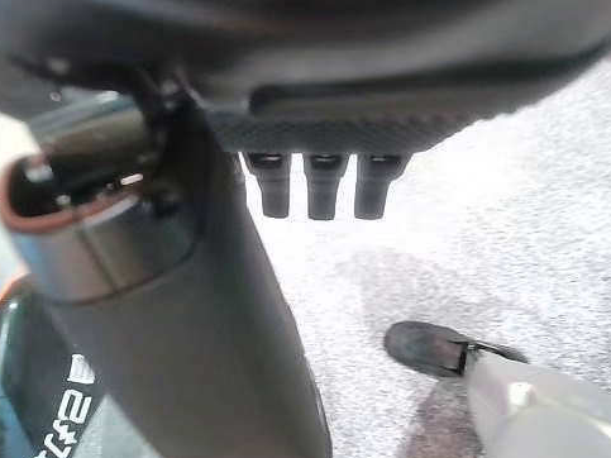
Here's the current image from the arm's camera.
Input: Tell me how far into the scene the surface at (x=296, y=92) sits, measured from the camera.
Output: 5.6 cm
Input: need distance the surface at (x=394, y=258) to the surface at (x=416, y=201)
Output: 9.7 cm
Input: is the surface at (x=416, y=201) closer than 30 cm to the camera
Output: No
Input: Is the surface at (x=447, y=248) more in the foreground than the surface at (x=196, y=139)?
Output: No
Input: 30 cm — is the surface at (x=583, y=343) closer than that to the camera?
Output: No
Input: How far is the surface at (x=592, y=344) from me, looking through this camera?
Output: 51.8 cm
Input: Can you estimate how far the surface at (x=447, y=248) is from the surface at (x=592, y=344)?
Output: 22.2 cm
